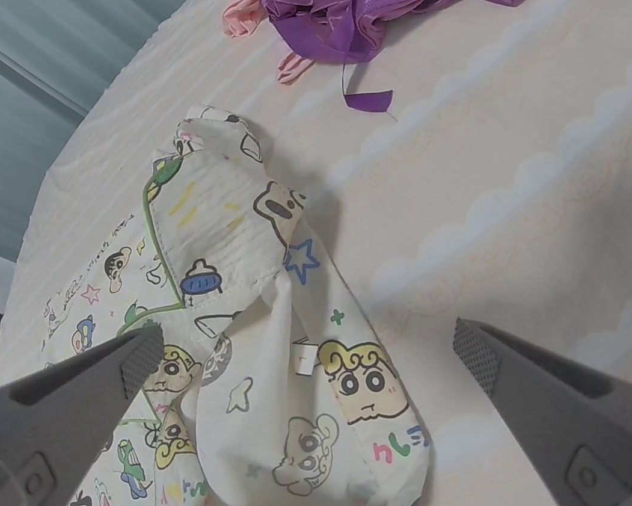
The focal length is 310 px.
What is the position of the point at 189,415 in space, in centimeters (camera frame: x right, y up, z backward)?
(-8.0, -10.9, -19.0)

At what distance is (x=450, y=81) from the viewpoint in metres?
0.163

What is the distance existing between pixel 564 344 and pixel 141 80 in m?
0.860

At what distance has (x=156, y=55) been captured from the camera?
62.7 centimetres

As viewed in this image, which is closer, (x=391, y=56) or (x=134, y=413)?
(x=391, y=56)

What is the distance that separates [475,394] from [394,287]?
0.197 ft

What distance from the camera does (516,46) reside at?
0.141 metres

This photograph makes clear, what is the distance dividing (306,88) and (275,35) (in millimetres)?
137

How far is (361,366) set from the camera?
0.150 metres

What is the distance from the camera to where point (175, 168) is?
0.441 feet

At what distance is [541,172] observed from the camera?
0.125 m

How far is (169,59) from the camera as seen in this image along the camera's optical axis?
0.526 meters

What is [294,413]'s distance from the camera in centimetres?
16.1

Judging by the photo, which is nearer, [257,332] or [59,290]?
[257,332]

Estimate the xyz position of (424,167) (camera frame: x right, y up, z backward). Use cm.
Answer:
(6.0, 4.4, -16.0)

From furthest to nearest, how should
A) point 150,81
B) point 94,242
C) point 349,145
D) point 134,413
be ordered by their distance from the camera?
point 150,81 → point 94,242 → point 134,413 → point 349,145

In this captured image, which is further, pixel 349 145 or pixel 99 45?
pixel 99 45

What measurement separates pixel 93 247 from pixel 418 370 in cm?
45.5

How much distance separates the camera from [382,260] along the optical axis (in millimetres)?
160

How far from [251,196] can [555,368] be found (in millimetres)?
131

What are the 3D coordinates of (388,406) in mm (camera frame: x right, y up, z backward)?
(33, -70, -138)

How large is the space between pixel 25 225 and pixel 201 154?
2.377 metres

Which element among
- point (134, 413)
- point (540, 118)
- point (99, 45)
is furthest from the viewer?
point (99, 45)
